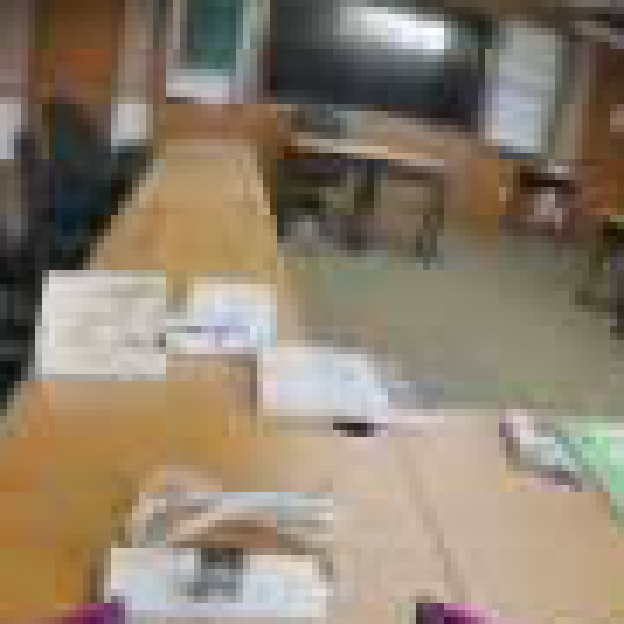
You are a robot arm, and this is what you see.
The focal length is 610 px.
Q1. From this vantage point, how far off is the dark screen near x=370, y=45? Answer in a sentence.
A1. The range from the camera to the dark screen near x=370, y=45 is 5.60 m.

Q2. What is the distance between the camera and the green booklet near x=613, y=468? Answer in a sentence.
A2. The range from the camera to the green booklet near x=613, y=468 is 0.90 m.

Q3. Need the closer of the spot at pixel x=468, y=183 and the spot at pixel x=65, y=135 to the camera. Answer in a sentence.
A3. The spot at pixel x=468, y=183 and the spot at pixel x=65, y=135 differ in depth, and the closer of them is the spot at pixel x=65, y=135.

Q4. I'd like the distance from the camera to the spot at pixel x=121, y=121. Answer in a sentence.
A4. The spot at pixel x=121, y=121 appears at a camera distance of 5.66 m.

